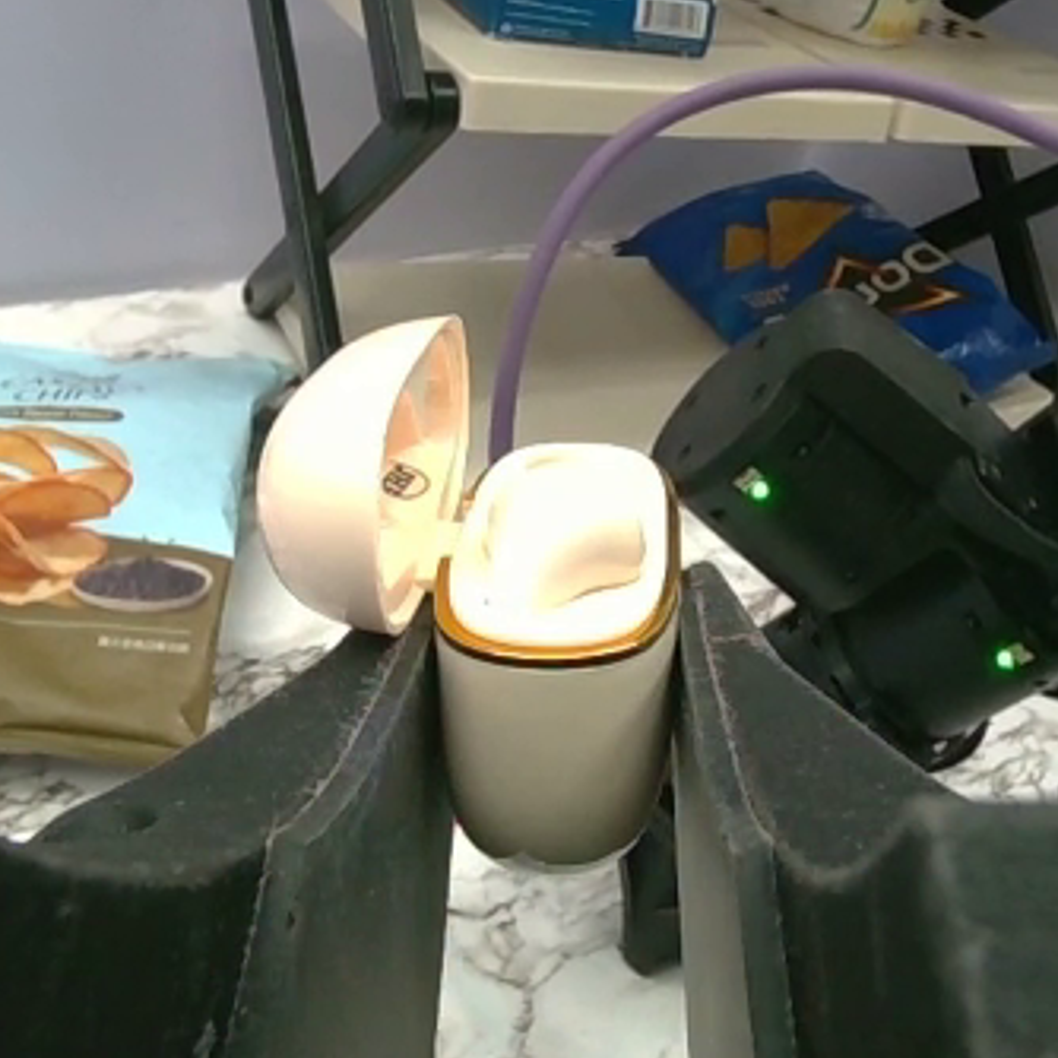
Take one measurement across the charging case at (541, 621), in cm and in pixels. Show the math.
True size ~ 5.1 cm
Opposite edges: (345, 350), (659, 784)
Size in the image = sqrt((659 - 345)**2 + (784 - 350)**2) = 536 px
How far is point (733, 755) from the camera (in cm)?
8.7
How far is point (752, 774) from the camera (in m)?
0.084
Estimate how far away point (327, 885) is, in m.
0.079
